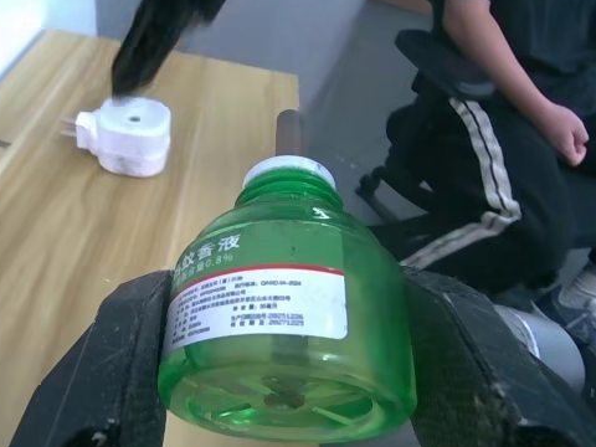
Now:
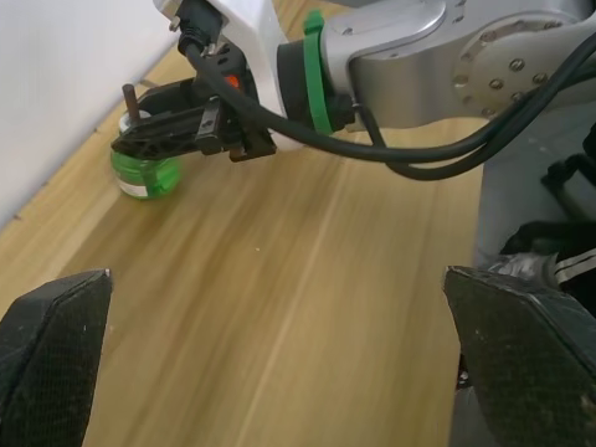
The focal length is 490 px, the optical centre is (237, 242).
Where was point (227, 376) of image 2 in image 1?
hidden
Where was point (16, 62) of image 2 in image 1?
out of view
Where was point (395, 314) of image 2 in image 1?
hidden
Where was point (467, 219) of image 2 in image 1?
hidden
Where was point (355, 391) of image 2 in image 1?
hidden
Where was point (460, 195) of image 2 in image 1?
hidden
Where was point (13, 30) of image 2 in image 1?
out of view
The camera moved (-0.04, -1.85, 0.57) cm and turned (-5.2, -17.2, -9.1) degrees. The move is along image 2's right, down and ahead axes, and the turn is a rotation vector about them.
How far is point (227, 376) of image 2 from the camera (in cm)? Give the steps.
Same point in image 1: hidden, so can't triangulate
Depth ≈ 26.6 cm
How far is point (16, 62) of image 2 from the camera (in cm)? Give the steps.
Same point in image 1: out of view, so can't triangulate
Depth ≈ 29.5 cm
